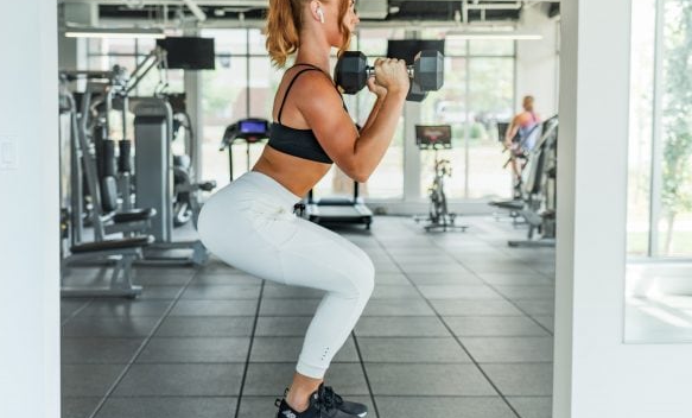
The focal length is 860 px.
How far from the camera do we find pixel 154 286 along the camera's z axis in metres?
6.64

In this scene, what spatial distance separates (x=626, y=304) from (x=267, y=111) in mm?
12819

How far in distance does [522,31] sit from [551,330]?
8.32 m

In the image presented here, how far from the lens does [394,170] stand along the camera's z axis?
15194mm

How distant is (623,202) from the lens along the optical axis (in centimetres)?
280

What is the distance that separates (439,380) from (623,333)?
1.37 m

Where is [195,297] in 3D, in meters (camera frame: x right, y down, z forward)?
(-1.09, 0.64, 6.21)

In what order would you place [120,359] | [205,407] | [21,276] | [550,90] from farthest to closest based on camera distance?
[550,90] > [120,359] > [205,407] > [21,276]

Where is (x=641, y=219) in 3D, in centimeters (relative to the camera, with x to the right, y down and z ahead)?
(99, 3, 291)

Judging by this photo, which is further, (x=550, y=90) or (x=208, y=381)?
(x=550, y=90)

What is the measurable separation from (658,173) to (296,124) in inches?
56.0

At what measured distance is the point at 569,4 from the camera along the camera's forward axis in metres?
2.80

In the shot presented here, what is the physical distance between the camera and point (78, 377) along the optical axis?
405 cm

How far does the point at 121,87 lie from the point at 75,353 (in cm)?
392

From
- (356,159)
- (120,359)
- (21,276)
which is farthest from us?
(120,359)

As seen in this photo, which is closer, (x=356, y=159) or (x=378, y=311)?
(x=356, y=159)

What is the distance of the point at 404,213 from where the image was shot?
1424cm

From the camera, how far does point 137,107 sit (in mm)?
8750

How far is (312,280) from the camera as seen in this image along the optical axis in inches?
91.0

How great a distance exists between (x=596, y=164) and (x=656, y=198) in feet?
1.20

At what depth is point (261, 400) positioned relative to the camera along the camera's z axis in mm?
3684

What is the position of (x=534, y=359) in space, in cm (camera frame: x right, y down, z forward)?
(97, 77, 446)

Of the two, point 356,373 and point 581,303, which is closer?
point 581,303
